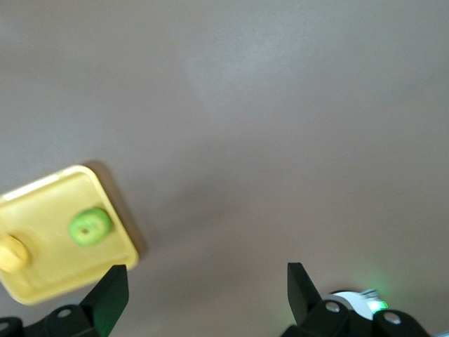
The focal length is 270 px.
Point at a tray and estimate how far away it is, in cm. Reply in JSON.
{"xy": [50, 281], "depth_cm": 67.6}
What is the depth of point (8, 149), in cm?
59.6
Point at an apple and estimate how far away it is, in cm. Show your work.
Position in the image: (90, 227)
Endpoints: (81, 213), (99, 241)
Apparent span = √((99 - 81)² + (241 - 213)²) = 33 px
True span ≈ 7.2 cm
Distance = focal length × true span / apparent span = 270 × 7.2 / 33 = 58.9 cm
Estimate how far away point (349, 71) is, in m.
0.55
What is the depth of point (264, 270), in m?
0.67
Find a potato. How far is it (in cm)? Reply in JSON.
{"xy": [12, 254], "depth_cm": 61.2}
